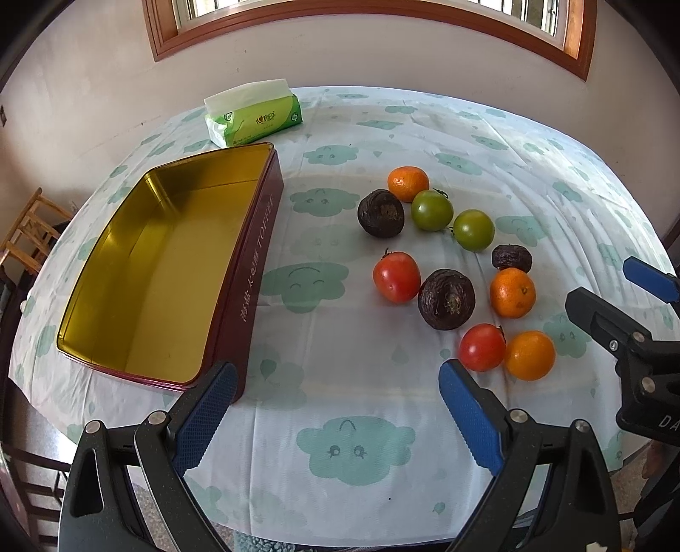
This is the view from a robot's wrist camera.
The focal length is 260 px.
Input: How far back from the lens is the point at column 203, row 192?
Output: 26.8 cm
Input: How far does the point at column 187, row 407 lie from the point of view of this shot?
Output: 7.0 cm
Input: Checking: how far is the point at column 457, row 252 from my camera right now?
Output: 20.9 cm
